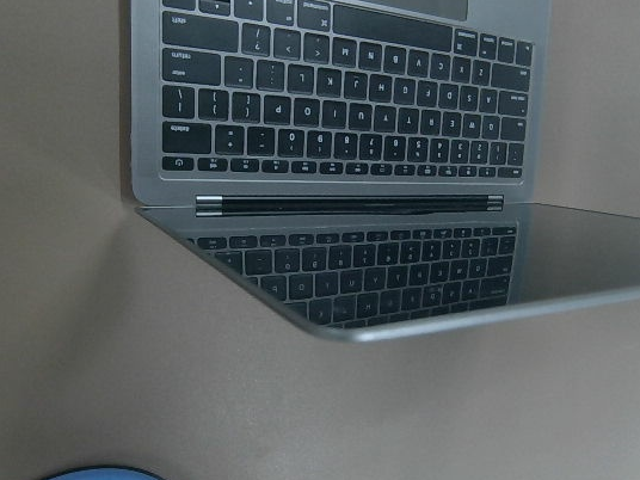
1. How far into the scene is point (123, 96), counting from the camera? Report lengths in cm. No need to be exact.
I'd estimate 29 cm.
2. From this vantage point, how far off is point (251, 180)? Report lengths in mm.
Approximately 319 mm.
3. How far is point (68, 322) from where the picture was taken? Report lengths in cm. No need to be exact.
Around 29 cm.
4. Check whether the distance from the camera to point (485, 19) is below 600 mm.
yes
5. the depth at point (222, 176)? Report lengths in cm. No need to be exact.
I'd estimate 31 cm.
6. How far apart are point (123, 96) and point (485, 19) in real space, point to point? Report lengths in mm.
My estimate is 251 mm.
